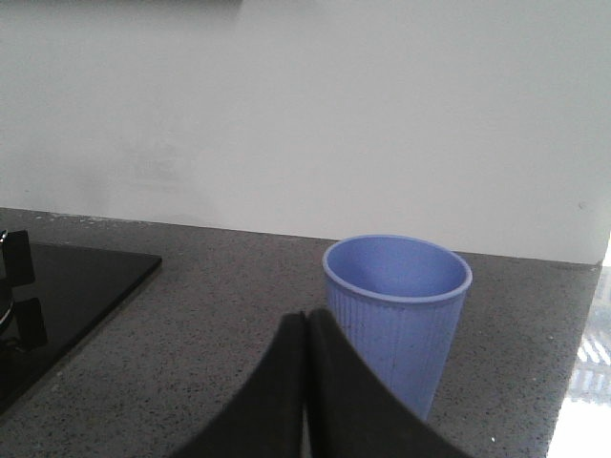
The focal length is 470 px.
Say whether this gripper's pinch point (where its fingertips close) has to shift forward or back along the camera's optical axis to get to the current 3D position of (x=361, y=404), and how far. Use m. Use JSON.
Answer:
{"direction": "back", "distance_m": 0.044}

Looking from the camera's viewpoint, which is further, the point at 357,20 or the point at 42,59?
the point at 42,59

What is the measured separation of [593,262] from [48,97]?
65.1 centimetres

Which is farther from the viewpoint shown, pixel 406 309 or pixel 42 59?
pixel 42 59

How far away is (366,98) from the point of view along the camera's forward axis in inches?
19.52

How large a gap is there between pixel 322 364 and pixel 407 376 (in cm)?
18.0

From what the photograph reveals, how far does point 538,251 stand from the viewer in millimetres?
517

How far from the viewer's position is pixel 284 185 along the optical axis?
546mm

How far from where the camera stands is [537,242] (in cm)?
51.4

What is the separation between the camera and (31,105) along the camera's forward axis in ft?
1.872

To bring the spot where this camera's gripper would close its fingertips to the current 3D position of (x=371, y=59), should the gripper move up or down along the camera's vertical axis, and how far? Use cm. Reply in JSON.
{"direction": "up", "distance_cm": 19.6}

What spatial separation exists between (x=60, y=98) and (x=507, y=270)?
54.5 cm

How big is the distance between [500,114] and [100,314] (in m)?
0.417

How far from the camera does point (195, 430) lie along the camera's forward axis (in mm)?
284

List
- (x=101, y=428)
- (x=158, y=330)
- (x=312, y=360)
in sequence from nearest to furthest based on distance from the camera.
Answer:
(x=312, y=360)
(x=101, y=428)
(x=158, y=330)

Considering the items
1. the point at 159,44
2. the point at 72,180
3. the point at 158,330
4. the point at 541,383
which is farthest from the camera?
the point at 72,180

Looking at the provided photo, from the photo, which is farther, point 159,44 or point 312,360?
point 159,44

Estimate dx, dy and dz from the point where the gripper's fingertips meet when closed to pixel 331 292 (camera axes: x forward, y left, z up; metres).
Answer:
(0.137, -0.012, -0.008)

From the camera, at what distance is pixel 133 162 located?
0.570 m

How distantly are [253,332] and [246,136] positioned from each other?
24.3 cm

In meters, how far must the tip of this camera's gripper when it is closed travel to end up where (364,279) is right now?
0.190

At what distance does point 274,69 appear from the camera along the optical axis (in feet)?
1.672

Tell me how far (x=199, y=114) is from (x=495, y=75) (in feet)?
1.049

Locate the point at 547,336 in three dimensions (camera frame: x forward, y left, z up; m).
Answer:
(0.390, -0.197, -0.097)

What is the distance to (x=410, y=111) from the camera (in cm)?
49.1

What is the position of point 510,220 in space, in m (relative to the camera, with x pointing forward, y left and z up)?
(0.510, -0.218, -0.002)

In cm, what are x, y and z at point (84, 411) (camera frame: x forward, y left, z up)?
(29.7, 14.1, -12.1)
